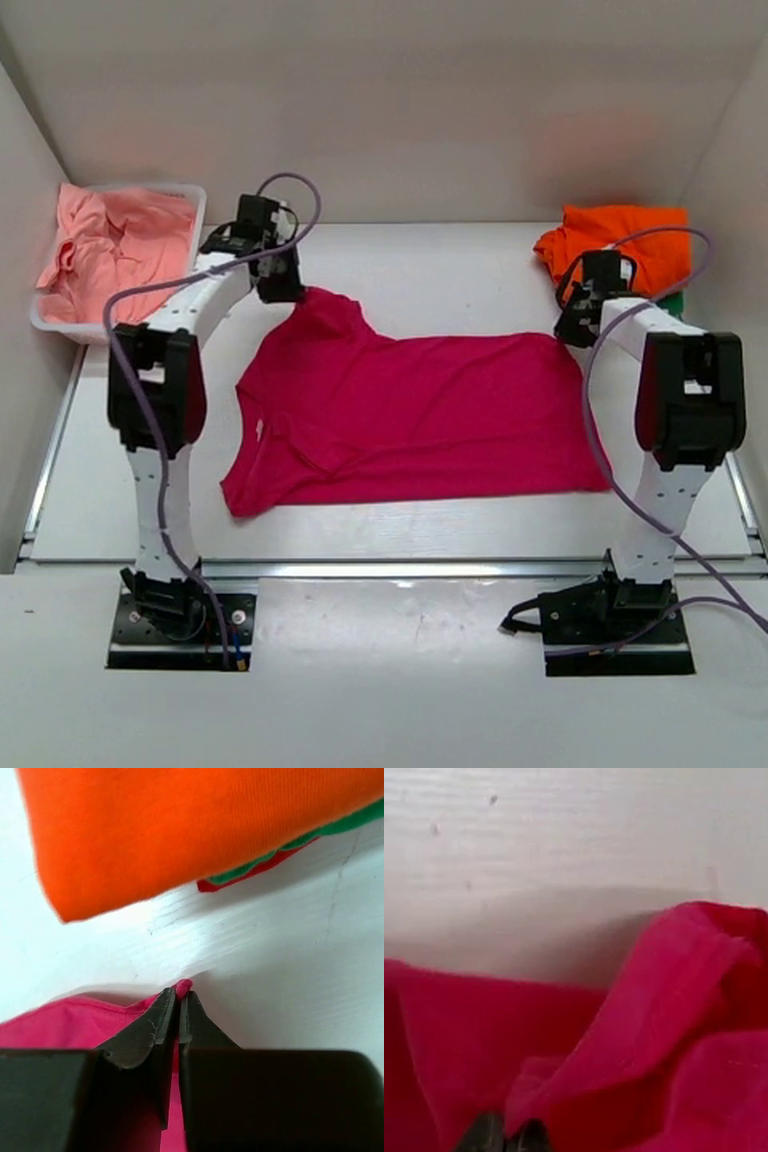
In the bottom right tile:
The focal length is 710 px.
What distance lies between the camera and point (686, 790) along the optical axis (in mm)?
240

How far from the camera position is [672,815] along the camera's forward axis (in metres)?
0.240

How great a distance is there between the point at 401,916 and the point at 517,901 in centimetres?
3.7

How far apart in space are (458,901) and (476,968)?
0.022 metres

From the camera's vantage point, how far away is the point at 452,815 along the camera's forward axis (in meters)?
0.216

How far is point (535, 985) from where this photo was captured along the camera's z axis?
22.2 centimetres

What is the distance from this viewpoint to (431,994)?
8.38 inches

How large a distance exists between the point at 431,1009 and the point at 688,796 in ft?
0.357

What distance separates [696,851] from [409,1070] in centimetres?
11.9

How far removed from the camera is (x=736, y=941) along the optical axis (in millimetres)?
237

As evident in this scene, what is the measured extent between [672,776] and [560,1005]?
0.271ft

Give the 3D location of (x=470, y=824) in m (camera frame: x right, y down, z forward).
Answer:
(-0.032, -0.040, 0.218)

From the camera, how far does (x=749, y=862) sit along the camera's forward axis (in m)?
0.252

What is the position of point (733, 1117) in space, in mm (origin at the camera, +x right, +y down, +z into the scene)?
(58, 59, 261)

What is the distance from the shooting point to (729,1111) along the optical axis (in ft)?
0.850

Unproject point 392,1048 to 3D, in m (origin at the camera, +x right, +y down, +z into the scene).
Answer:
(-0.058, 0.028, 0.216)

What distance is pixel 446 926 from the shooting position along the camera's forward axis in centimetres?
22.0
